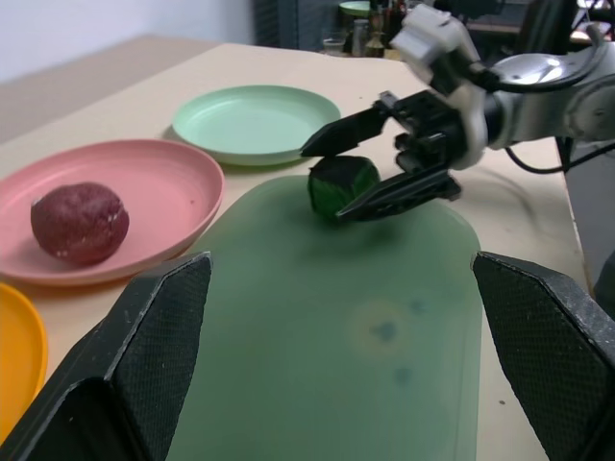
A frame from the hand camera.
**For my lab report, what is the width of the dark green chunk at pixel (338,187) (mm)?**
Approx. 54 millimetres

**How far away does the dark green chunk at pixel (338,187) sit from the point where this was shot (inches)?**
Approx. 11.1 inches

